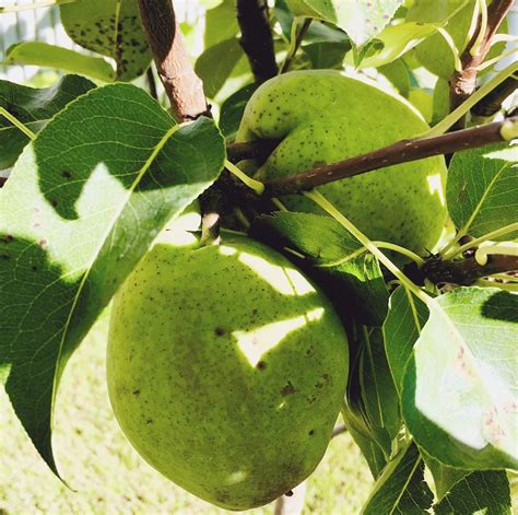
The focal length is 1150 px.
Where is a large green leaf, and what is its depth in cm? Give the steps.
Pixel: (331, 260)
Opposite edges: (275, 213), (386, 306)
Size in pixels = sqrt((386 - 275)^2 + (306 - 213)^2) = 145 px
True size ≈ 4.6 cm
Depth = focal length * true size / size in pixels = 1150 * 4.6 / 145 = 36.5 cm
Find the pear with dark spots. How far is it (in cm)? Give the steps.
Pixel: (225, 369)
Opposite edges: (186, 244), (271, 500)
Size in pixels = sqrt((271 - 186)^2 + (500 - 244)^2) = 270 px
True size ≈ 8.4 cm
Depth = focal length * true size / size in pixels = 1150 * 8.4 / 270 = 35.8 cm
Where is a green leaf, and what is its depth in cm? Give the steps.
Pixel: (360, 400)
Opposite edges: (352, 322), (375, 477)
Size in pixels = sqrt((375 - 352)^2 + (477 - 322)^2) = 157 px
True size ≈ 5.5 cm
Depth = focal length * true size / size in pixels = 1150 * 5.5 / 157 = 40.3 cm
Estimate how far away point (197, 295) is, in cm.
35.2
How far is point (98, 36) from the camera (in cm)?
47.9
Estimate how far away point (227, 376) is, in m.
0.35
